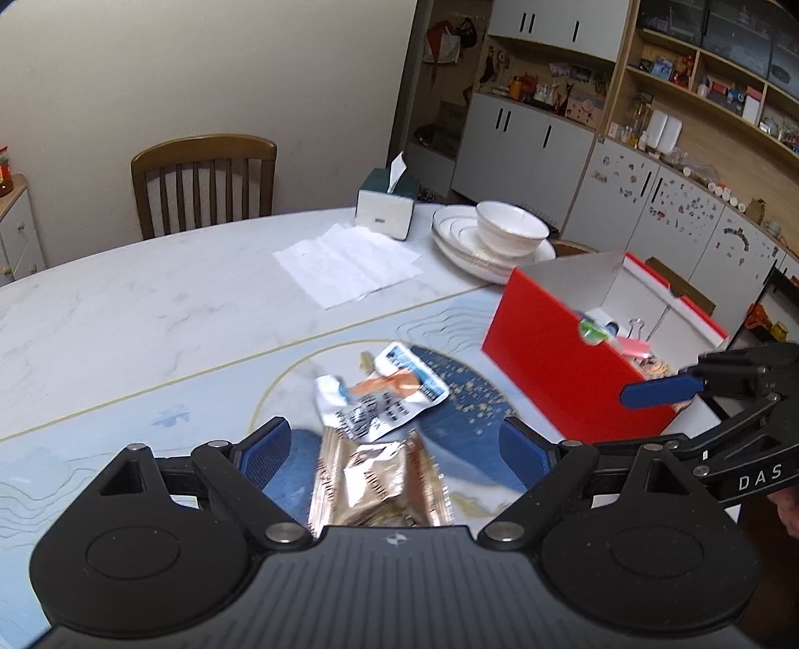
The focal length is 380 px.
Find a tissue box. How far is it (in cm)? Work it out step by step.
Location: (386, 202)
Edge pixels: (358, 195), (413, 208)
Apparent span = sqrt((413 - 358)**2 + (208 - 195)**2) = 57 px
Physical span ~ 8.5 cm
Distance from the camera = focal length * physical span / apparent span = 380 * 8.5 / 57 = 56.7 cm
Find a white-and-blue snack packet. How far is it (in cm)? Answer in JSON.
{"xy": [382, 395], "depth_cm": 31.8}
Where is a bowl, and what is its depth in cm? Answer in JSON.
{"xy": [505, 235], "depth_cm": 48.3}
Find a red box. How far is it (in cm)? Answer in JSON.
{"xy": [555, 370], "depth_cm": 33.0}
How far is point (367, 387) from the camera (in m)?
0.336
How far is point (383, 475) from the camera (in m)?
0.234
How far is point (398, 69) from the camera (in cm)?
111.6
